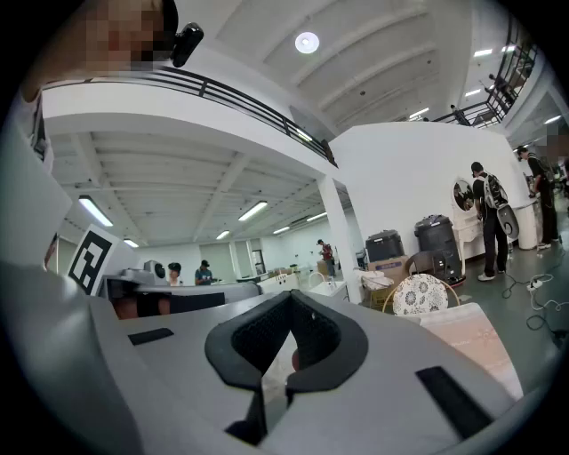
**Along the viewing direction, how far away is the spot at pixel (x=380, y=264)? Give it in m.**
1.67 m

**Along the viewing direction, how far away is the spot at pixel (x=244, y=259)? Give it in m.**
5.59 m

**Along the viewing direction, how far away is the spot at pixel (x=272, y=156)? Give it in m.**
1.50 m

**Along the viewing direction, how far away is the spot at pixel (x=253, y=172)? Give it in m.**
2.06 m

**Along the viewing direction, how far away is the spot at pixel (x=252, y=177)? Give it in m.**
2.17 m

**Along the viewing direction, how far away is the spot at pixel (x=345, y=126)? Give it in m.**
5.07 m

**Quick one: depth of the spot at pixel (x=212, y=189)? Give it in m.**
2.14 m

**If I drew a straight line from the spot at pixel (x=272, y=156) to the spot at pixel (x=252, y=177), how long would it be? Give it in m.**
0.80 m

